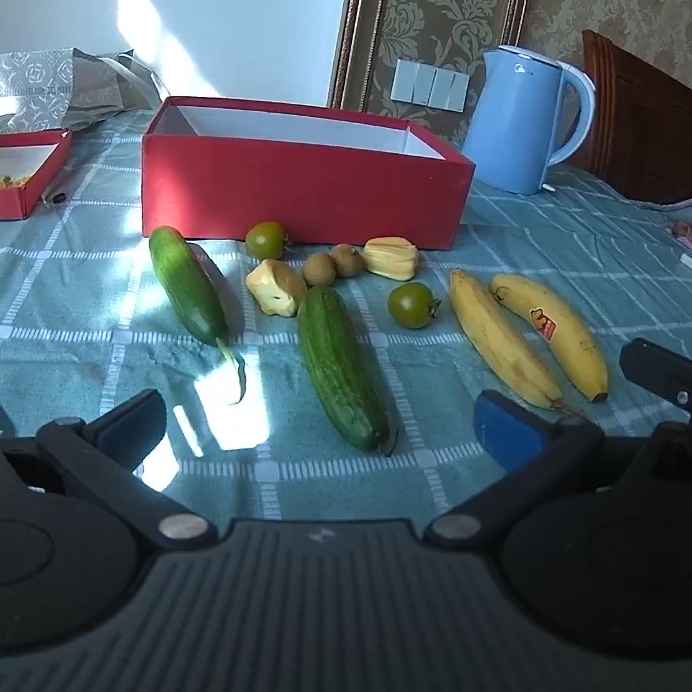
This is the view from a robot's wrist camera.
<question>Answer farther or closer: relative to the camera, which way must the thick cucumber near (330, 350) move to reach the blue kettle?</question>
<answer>farther</answer>
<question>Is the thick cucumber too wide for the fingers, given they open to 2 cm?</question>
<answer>Yes</answer>
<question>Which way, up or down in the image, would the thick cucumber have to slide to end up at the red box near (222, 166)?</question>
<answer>up</answer>
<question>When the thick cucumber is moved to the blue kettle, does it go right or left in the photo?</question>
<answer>right</answer>
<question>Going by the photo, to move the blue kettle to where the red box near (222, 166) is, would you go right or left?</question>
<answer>left</answer>
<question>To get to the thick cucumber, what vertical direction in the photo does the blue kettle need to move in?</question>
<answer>down</answer>
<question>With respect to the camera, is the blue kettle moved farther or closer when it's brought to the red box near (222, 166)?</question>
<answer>closer</answer>
